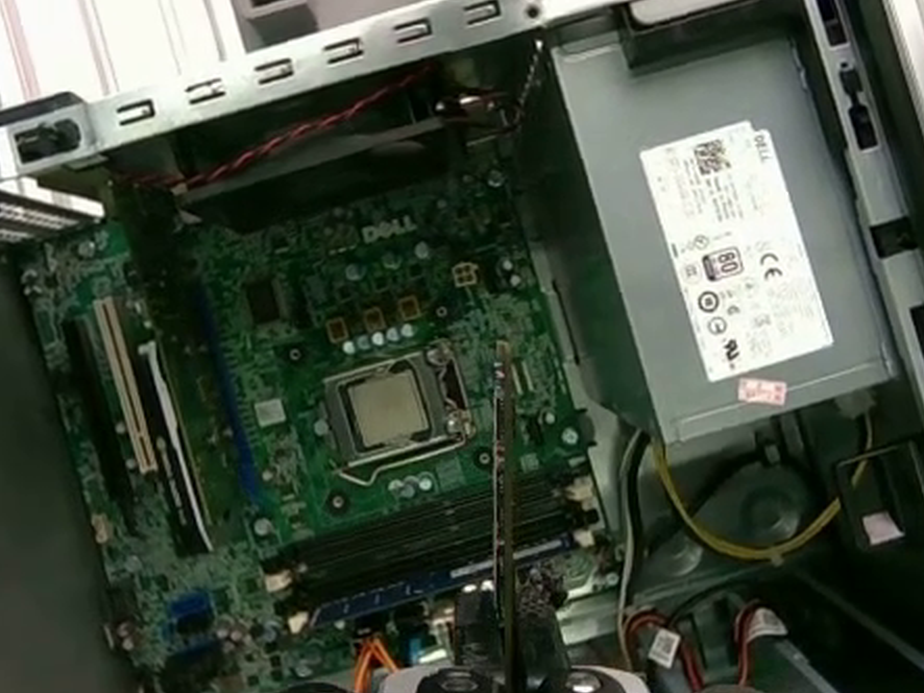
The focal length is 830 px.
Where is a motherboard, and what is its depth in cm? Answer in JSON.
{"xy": [276, 387], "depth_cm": 40.5}
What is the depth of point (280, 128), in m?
0.262
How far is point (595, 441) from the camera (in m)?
0.416
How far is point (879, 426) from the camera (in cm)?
30.4
